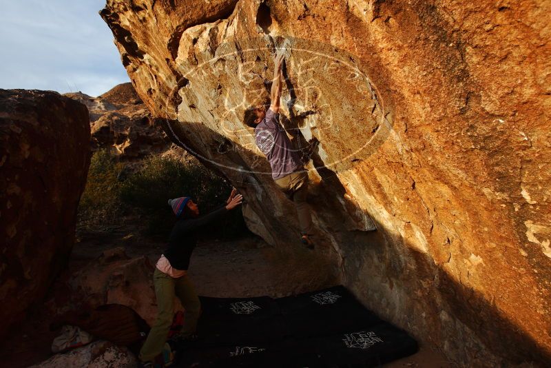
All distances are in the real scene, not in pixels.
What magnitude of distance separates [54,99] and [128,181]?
553 cm

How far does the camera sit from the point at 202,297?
17.7 feet

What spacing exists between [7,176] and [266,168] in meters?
3.17

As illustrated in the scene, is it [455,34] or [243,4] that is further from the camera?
[243,4]

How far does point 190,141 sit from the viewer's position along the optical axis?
6625mm

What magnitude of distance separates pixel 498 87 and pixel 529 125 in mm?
303

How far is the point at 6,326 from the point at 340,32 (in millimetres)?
4603

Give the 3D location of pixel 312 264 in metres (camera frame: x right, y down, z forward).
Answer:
(0.62, 1.35, 6.12)

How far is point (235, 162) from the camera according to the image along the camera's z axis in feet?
19.8

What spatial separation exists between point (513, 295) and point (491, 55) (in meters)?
1.88

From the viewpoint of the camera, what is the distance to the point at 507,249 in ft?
9.20

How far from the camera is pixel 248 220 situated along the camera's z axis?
805cm

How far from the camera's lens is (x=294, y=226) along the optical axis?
593 centimetres

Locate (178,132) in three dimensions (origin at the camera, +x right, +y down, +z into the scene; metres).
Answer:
(-1.79, -0.94, 6.71)

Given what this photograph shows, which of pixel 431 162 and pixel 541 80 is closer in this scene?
pixel 541 80

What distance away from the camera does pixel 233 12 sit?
4164mm

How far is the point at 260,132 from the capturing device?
13.4 feet

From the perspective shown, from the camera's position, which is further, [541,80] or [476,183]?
[476,183]

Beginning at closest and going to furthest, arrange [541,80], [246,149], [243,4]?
1. [541,80]
2. [243,4]
3. [246,149]

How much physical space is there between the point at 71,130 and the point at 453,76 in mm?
5070

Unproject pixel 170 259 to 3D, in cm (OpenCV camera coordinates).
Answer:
(-112, 80, 388)

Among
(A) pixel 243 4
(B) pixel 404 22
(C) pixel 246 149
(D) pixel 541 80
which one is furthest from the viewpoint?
(C) pixel 246 149

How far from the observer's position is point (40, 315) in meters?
4.42
